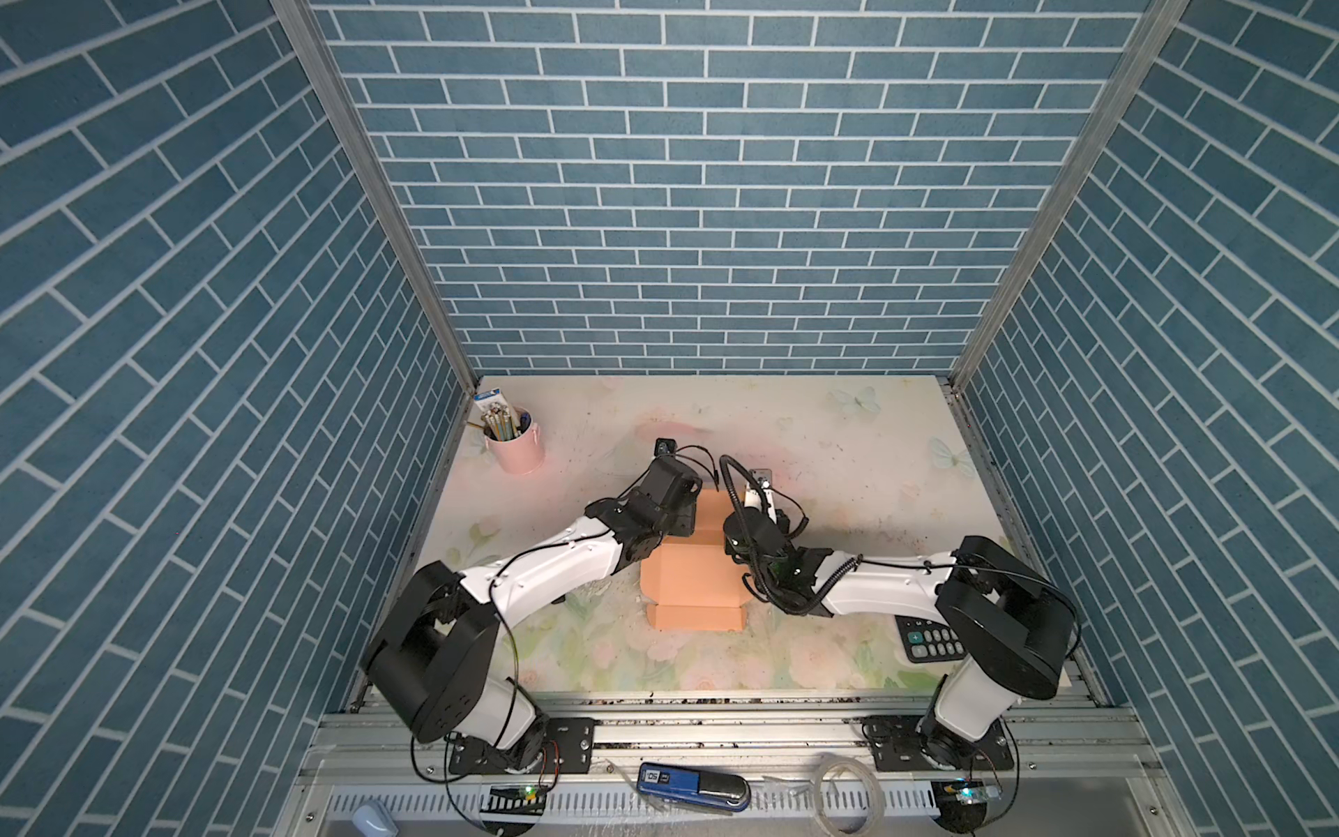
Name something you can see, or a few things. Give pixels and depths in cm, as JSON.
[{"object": "blue handheld device", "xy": [659, 781], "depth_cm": 69.2}, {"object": "pink pen cup", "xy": [524, 453], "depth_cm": 104.2}]
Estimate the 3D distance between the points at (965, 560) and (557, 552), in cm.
41.7
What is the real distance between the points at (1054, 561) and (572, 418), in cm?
100.8
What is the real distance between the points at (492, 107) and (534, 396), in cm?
59.8
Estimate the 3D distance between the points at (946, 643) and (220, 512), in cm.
102.5
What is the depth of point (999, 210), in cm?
95.3
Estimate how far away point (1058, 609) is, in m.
0.484
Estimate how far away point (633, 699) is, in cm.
82.0
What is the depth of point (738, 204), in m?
0.936
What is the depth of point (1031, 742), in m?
0.768
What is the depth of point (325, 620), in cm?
78.3
